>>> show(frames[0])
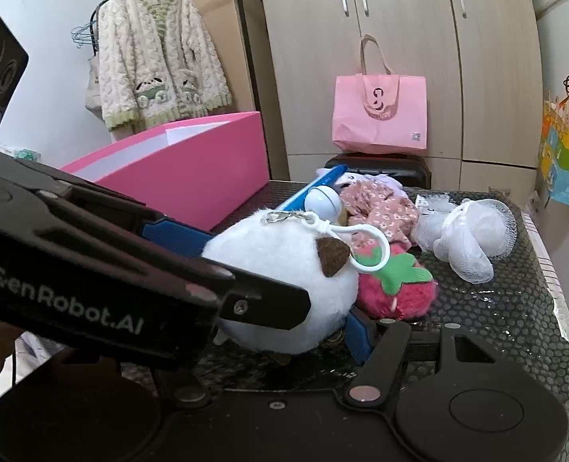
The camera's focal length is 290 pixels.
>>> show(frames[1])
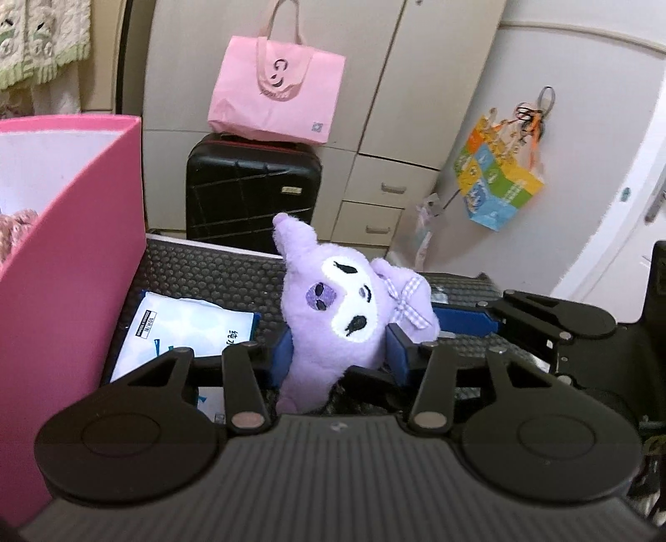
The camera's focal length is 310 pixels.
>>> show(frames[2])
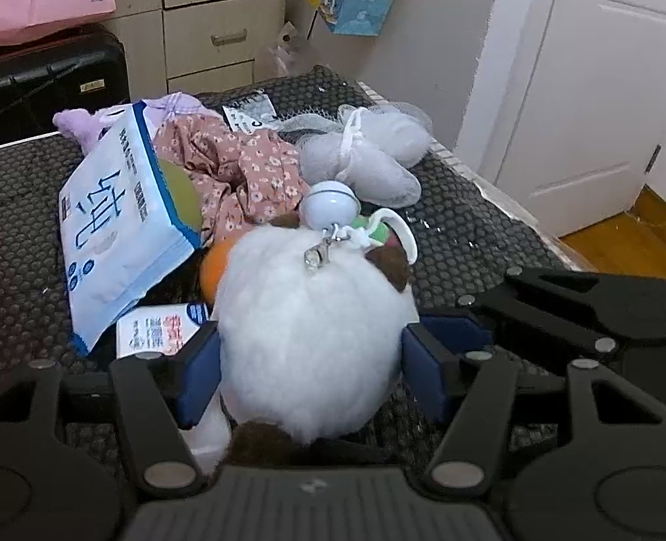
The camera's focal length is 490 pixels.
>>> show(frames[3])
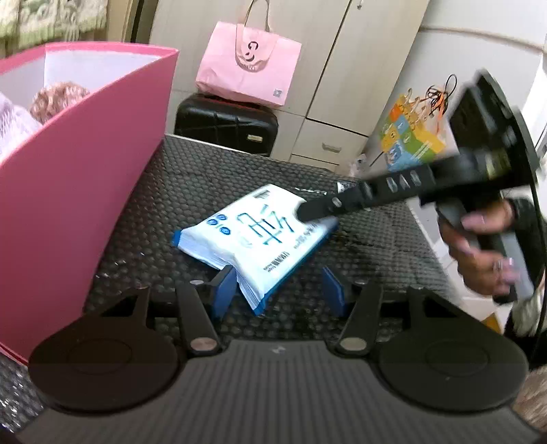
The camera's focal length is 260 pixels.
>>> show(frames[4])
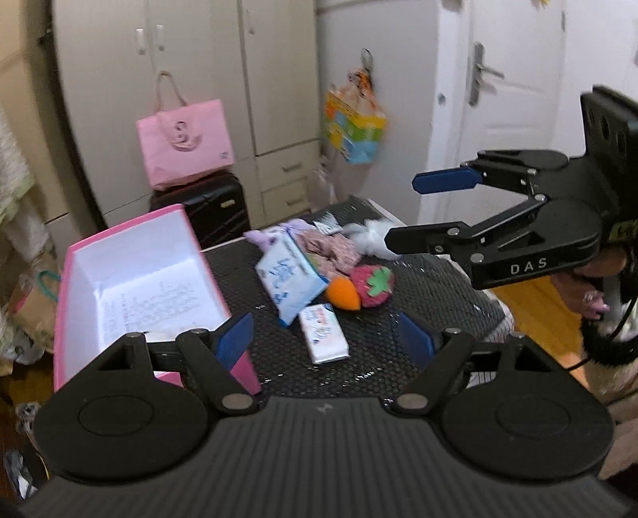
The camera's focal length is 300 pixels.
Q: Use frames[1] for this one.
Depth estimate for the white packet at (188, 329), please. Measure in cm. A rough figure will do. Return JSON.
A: {"value_cm": 17}
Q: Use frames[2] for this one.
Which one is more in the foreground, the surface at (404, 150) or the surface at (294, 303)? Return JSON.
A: {"value": "surface at (294, 303)"}
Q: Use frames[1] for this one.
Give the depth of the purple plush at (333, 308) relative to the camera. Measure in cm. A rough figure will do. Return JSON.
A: {"value_cm": 15}
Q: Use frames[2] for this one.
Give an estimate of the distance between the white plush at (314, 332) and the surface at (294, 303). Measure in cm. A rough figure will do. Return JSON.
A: {"value_cm": 1}
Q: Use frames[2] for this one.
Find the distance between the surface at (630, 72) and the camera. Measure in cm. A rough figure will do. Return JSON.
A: {"value_cm": 95}
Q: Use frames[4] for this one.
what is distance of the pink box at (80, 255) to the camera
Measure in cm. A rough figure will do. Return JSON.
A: {"value_cm": 35}
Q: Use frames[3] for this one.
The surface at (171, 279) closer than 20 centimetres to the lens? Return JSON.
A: {"value": true}
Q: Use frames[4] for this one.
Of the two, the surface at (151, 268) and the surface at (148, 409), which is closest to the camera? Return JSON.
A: {"value": "surface at (148, 409)"}
